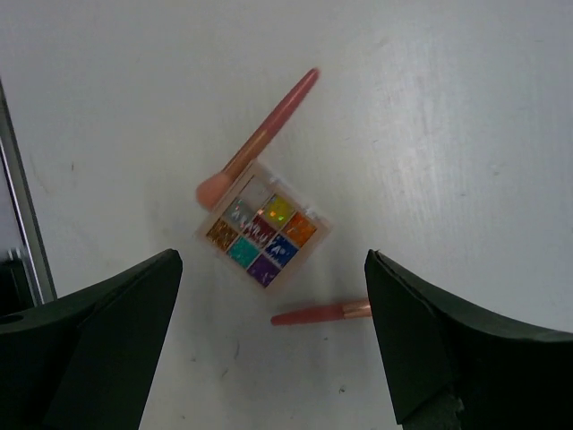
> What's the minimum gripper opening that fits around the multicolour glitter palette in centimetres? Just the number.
7.0
